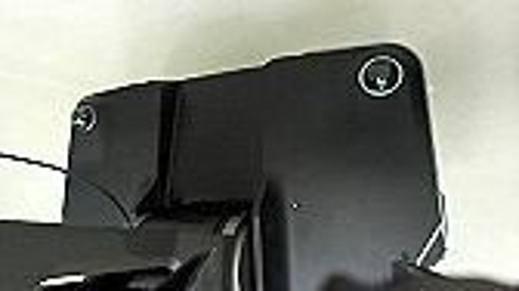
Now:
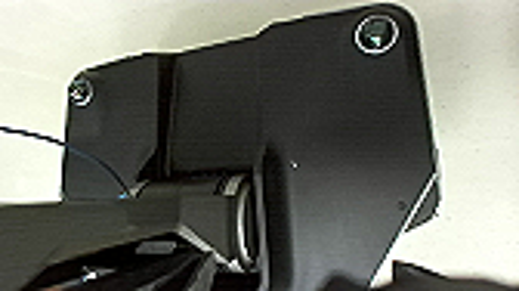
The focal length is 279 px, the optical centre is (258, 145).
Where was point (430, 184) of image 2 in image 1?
[436, 234]
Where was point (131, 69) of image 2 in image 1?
[134, 97]
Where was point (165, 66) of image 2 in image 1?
[168, 95]
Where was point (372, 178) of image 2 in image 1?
[374, 223]
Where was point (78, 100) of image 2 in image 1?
[81, 127]
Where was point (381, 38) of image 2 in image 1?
[385, 81]
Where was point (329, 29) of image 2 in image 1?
[332, 67]
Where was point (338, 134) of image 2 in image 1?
[340, 176]
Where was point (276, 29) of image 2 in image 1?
[280, 63]
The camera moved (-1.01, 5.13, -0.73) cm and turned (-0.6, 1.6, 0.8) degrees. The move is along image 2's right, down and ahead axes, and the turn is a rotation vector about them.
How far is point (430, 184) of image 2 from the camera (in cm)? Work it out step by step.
Same point in image 1: (436, 234)
Lens distortion: small
With the camera's turn undone = (436, 234) rotated by (0.6, -1.6, -0.8) degrees = (426, 227)
Parallax in y = 227 - 184 = 43 px
Pixels from centre = 227 - 145 = 82 px
Depth = (focal length × move down - pixels from centre × move ahead) / parallax = (279 × 5.13 - 82 × (-0.73)) / 43 = (1431.27 - (-59.86)) / 43 = 1491.13 / 43 = 34.7 cm
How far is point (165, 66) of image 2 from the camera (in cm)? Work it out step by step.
Same point in image 1: (168, 95)
Lens distortion: small
With the camera's turn undone = (168, 95) rotated by (0.6, -1.6, -0.8) degrees = (158, 93)
Parallax in y = 93 - 66 = 27 px
Pixels from centre = 93 - 145 = -52 px
Depth = (focal length × move down - pixels from centre × move ahead) / parallax = (279 × 5.13 - (-52) × (-0.73)) / 27 = (1431.27 - 37.96) / 27 = 1393.31 / 27 = 51.6 cm
